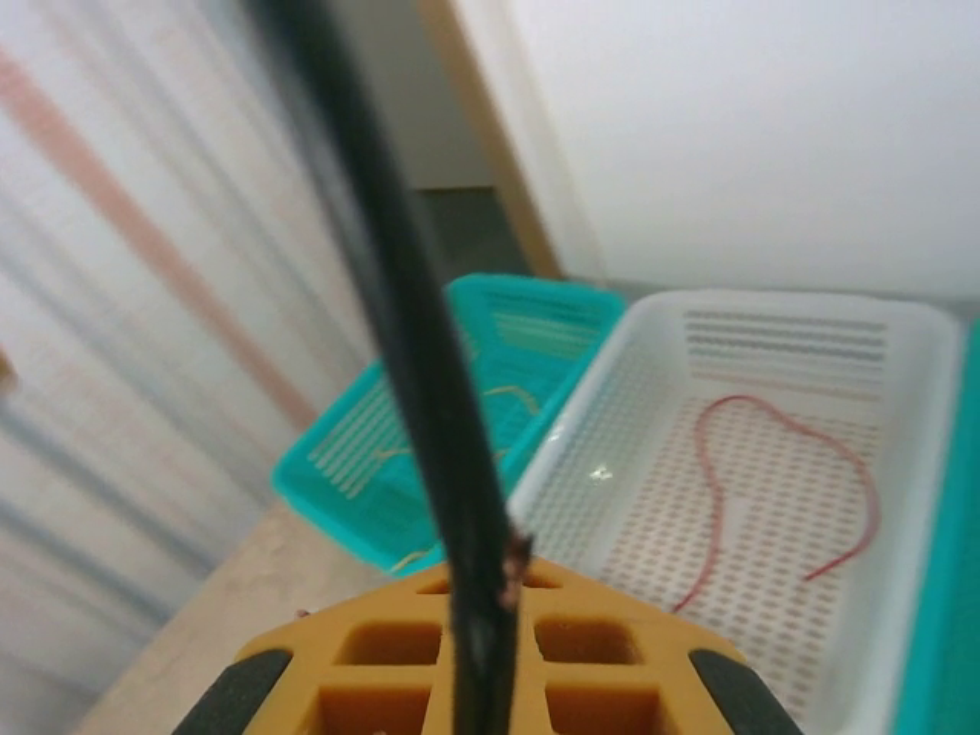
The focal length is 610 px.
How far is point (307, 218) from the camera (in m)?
0.808
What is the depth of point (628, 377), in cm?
57.5
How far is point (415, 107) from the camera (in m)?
2.804
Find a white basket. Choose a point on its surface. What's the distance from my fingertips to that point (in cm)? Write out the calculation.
Where the fingertips would meet: at (490, 581), depth ~ 9.4 cm
White basket: at (613, 383), depth ~ 56.2 cm
Forward = object depth - fingertip depth = 56.2 - 9.4 = 46.8 cm
Right of the fingertips ~ 11.7 cm
Down from the fingertips ~ -1.6 cm
Distance = sqrt(forward**2 + right**2 + down**2) = sqrt(46.8**2 + 11.7**2 + (-1.6)**2) = 48.3 cm
